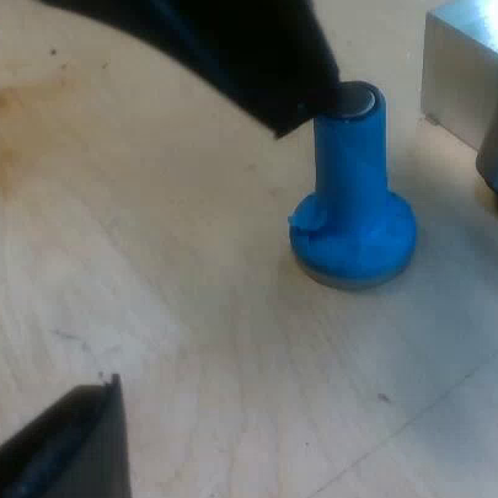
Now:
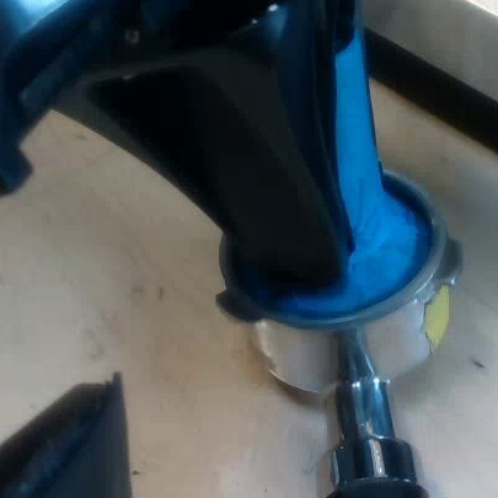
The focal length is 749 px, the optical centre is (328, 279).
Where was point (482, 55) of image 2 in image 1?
out of view
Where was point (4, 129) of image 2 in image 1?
moved
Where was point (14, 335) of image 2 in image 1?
out of view
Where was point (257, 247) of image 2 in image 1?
out of view
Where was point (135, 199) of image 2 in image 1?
[455, 480]
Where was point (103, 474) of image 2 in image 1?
on the gripper
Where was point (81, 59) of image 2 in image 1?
out of view
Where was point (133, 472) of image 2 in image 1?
out of view
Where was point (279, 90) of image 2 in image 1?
out of view
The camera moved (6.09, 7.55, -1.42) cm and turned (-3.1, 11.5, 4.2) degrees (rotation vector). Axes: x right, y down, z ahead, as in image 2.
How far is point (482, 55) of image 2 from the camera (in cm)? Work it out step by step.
Same point in image 1: out of view, so can't triangulate
Estimated depth ≈ 25.6 cm
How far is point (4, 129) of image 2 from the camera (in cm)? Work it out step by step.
Same point in image 1: it moved, so can't triangulate
Estimated depth ≈ 9.5 cm
